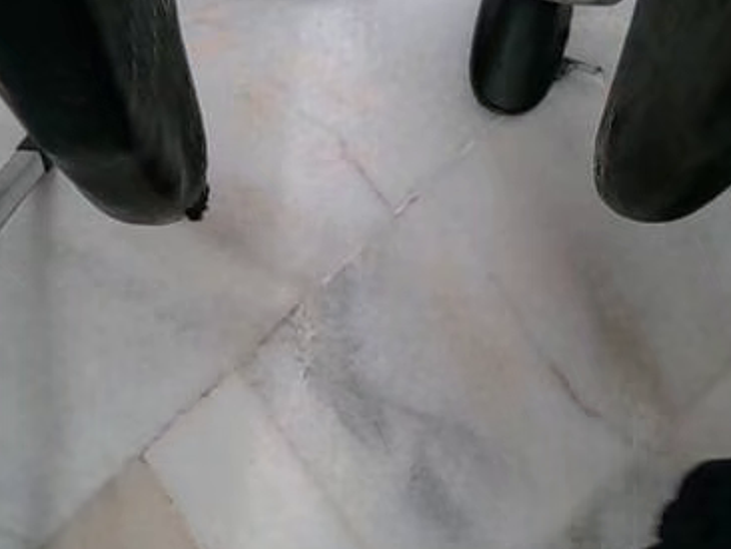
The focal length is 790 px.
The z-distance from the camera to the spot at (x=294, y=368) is 669 millimeters.
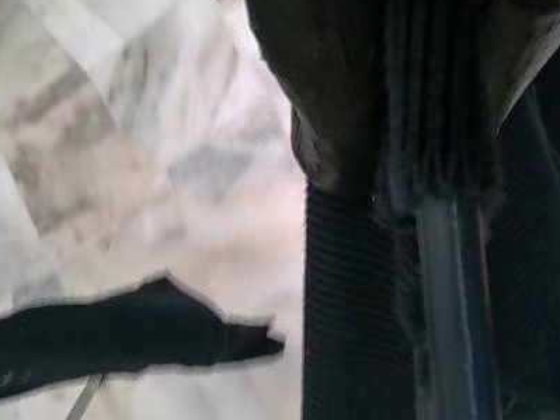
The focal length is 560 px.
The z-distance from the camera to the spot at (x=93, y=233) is 1216 millimeters.
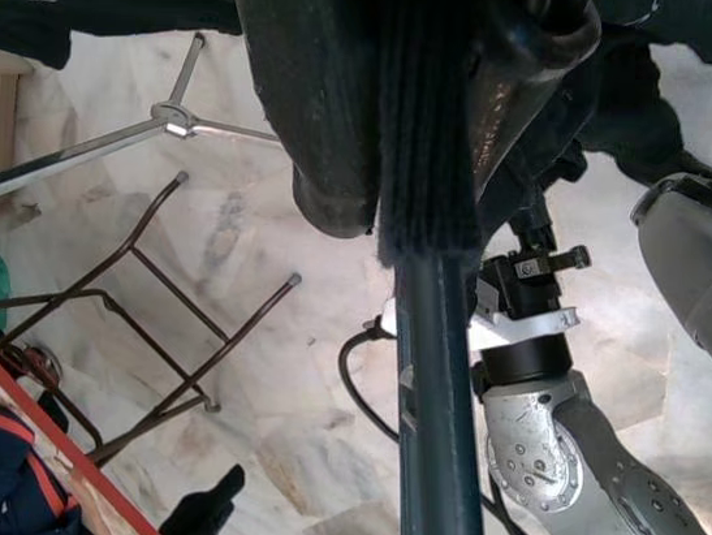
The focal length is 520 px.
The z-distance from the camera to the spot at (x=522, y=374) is 320 millimeters.
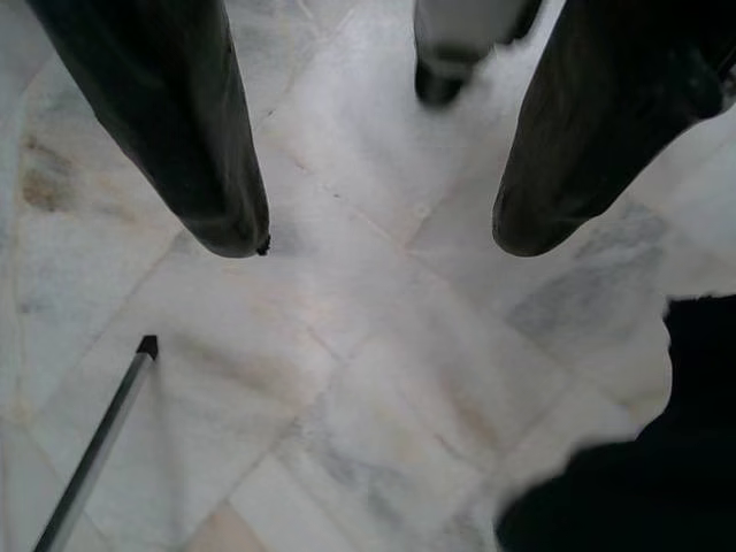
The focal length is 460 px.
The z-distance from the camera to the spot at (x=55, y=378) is 742 millimeters.
